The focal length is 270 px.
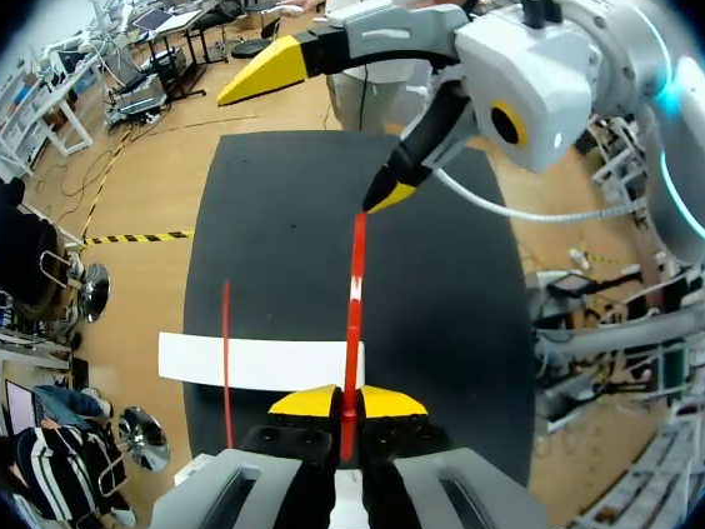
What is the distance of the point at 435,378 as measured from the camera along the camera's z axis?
0.415 m

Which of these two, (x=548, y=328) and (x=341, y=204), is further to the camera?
(x=548, y=328)

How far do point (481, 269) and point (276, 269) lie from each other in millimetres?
397

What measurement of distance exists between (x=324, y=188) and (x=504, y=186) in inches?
65.76

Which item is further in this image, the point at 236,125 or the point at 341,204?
the point at 236,125

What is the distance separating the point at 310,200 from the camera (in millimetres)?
497

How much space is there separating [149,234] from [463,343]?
63.61 inches

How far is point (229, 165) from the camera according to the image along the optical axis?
1.655 ft

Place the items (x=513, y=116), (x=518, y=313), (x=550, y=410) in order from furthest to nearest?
1. (x=550, y=410)
2. (x=518, y=313)
3. (x=513, y=116)

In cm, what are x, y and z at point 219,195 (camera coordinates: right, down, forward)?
(-26.9, -14.1, 47.8)

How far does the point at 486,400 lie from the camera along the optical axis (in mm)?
409

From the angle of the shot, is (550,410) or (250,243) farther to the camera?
(550,410)

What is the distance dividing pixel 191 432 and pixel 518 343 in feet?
2.122

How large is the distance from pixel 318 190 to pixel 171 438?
4.525 ft

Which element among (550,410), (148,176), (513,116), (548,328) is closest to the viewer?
(513,116)

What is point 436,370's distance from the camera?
420 millimetres

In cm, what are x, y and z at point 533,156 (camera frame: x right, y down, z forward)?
(9.2, -5.6, 10.4)

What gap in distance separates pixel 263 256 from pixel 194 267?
136mm

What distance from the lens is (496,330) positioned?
457mm

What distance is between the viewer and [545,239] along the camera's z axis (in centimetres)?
154.6

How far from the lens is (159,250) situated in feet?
3.893

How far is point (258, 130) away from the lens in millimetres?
1530

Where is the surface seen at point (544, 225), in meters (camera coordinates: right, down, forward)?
(1.431, -0.302, 1.589)
